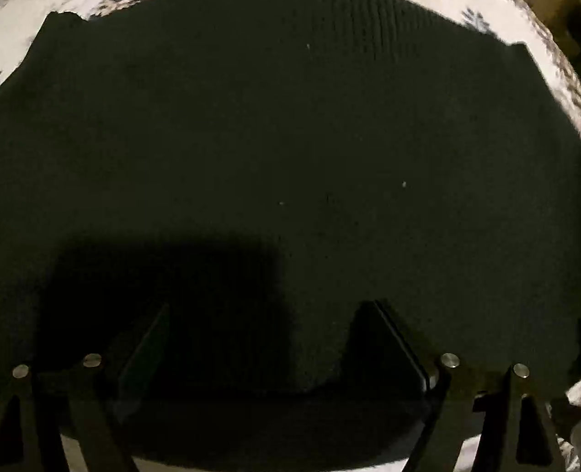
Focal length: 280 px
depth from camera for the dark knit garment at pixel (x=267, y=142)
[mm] about 149 millimetres
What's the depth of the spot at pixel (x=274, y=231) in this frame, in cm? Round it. about 14 centimetres
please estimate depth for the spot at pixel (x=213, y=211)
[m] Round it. about 0.14 metres
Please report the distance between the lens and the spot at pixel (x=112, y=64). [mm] about 154 millimetres
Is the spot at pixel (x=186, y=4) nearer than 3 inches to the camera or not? no
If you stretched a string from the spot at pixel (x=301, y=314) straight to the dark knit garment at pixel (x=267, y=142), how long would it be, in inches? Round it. about 4 inches
